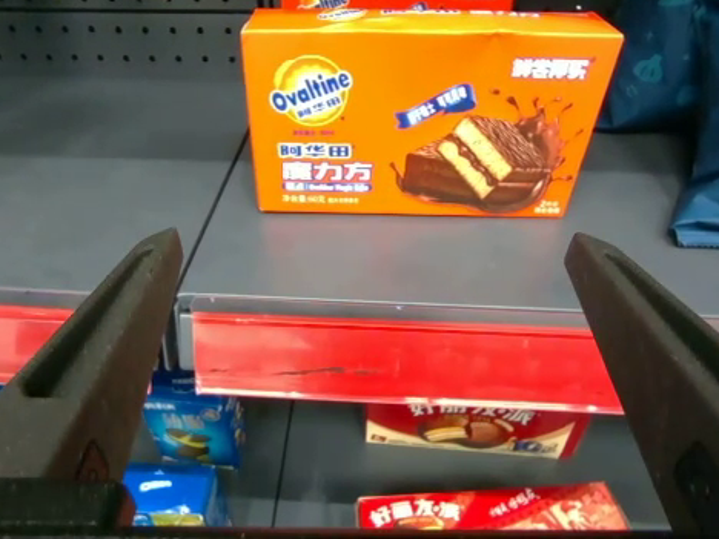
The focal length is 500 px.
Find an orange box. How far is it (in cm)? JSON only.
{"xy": [424, 109], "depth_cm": 26.1}
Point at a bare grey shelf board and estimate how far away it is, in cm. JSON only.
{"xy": [341, 469], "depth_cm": 62.7}
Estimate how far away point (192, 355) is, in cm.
24.4
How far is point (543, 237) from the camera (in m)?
0.29
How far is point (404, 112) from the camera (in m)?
0.26
